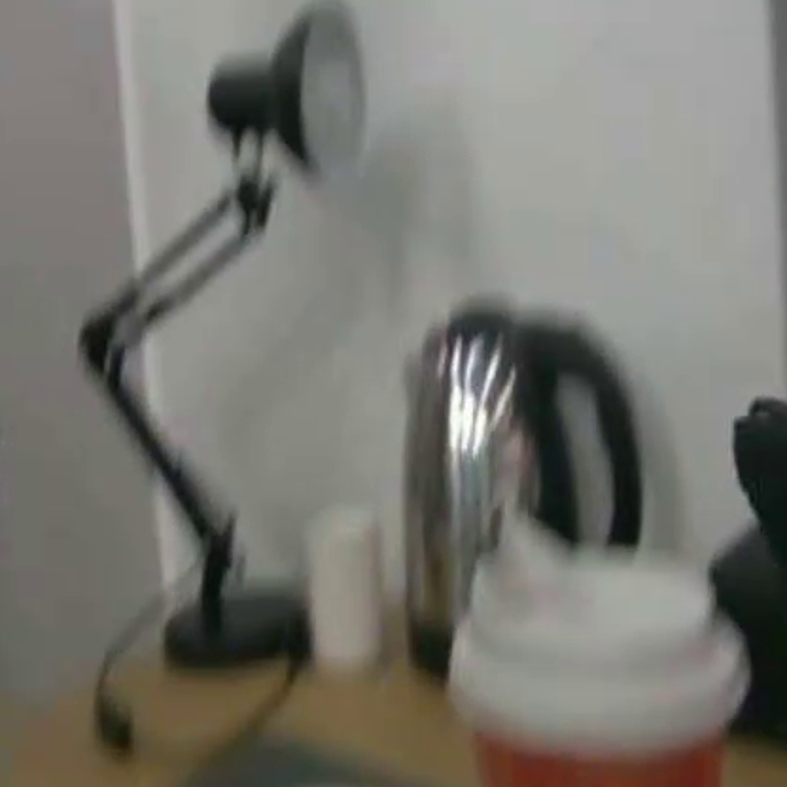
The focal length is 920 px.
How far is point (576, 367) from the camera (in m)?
0.74
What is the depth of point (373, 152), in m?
0.96
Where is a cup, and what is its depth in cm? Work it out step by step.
Position in the image: (598, 668)
Opposite edges: (479, 775), (719, 775)
Size in the image = 719 - 479 = 240 px
Real size ~ 6.8 cm
Distance = focal length * real size / size in the image = 920 * 6.8 / 240 = 26.1 cm
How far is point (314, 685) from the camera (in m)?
0.81
